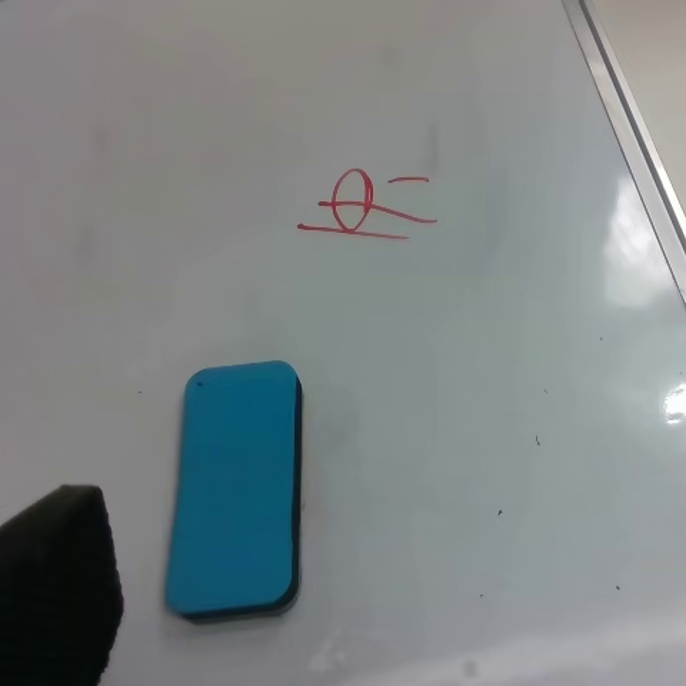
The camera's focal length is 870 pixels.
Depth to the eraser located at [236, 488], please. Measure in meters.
Estimated at 0.373 m.

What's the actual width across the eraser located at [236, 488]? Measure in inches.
Something like 2.1 in.

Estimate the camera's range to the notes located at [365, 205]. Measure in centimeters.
Estimated at 48.7 cm.

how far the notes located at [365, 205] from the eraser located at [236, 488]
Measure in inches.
About 7.3 in, straight-line.

